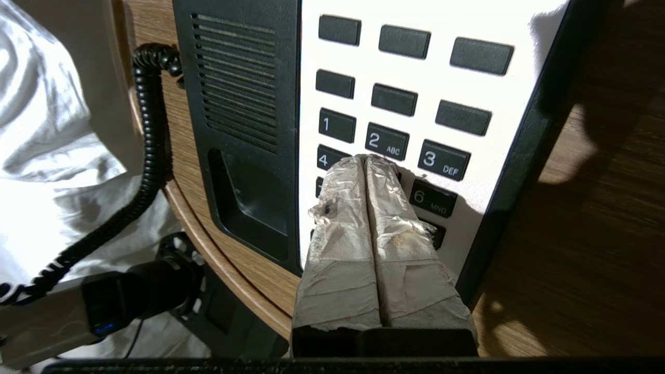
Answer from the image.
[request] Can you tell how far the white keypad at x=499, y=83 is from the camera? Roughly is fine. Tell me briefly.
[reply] Relative to the camera, the white keypad at x=499, y=83 sits at a depth of 4 in.
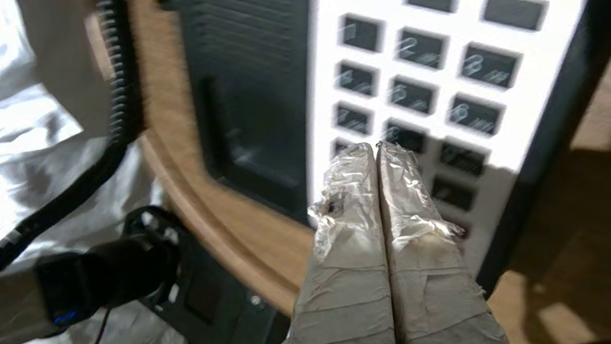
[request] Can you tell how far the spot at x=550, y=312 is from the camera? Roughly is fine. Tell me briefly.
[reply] Relative to the camera, the spot at x=550, y=312 sits at a depth of 7 in.
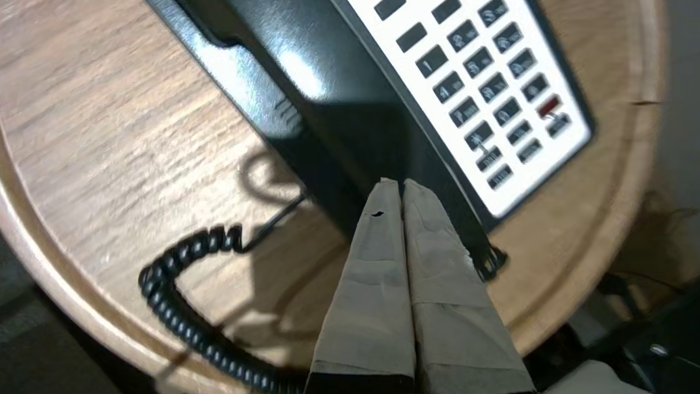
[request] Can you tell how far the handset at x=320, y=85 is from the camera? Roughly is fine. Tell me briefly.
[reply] Relative to the camera, the handset at x=320, y=85 sits at a depth of 8 in.
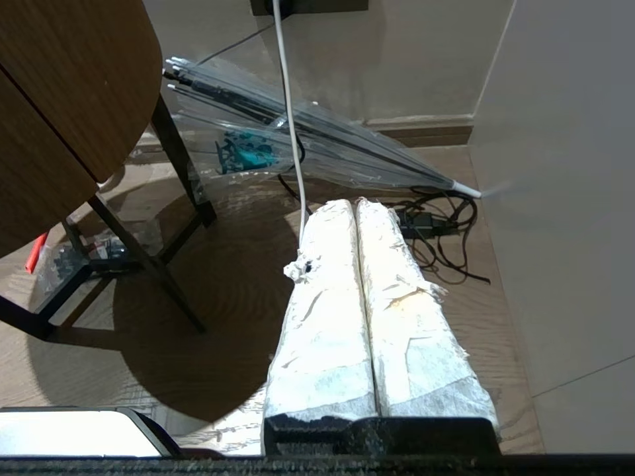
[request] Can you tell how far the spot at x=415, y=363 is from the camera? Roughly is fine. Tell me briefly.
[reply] Relative to the camera, the spot at x=415, y=363 sits at a depth of 3 in.
